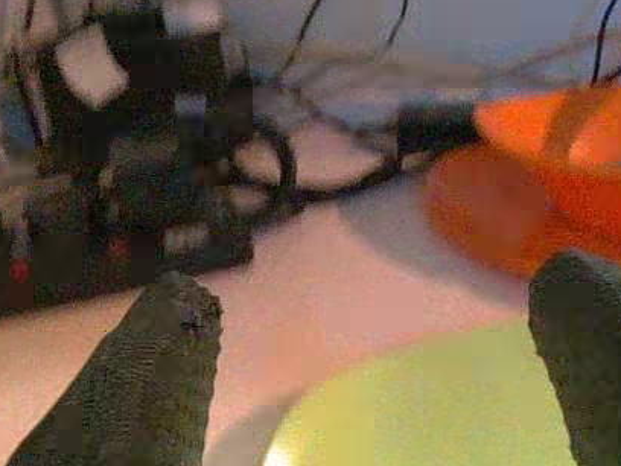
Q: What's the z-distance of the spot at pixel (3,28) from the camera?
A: 55.7cm
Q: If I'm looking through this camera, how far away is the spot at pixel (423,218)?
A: 40.8cm
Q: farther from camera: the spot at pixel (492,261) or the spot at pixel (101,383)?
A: the spot at pixel (492,261)
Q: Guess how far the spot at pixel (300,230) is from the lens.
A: 41.3cm
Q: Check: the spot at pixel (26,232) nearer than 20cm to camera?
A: nope
